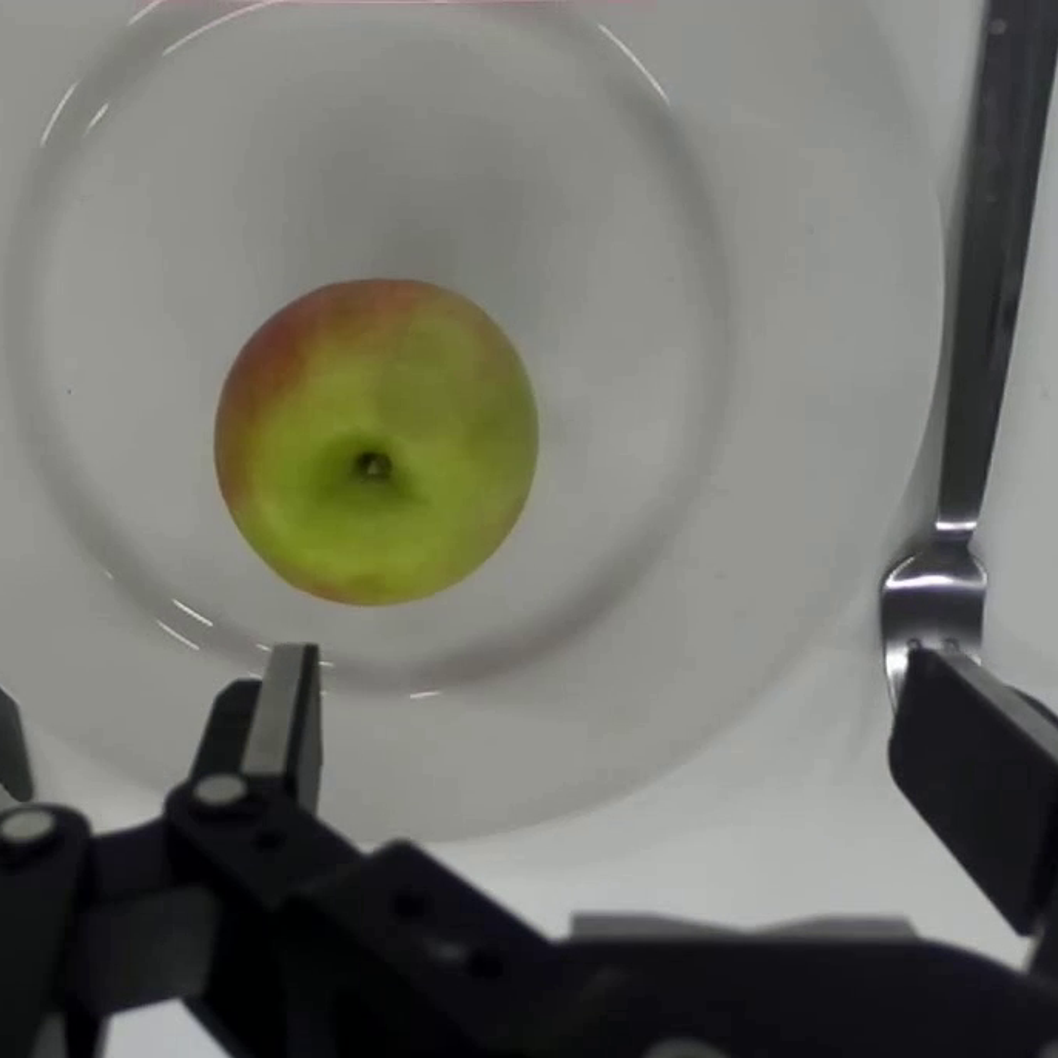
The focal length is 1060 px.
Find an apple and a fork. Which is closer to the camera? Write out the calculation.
Apple: at (380, 426), depth ≈ 20.3 cm
Fork: at (935, 583), depth ≈ 26.7 cm
Comparison: 20.3 < 26.7
Closer to the camera: apple
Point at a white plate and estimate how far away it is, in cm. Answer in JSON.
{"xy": [119, 171], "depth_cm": 25.7}
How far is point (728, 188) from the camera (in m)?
0.239
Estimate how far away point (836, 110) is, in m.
0.225
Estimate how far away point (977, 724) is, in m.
0.137
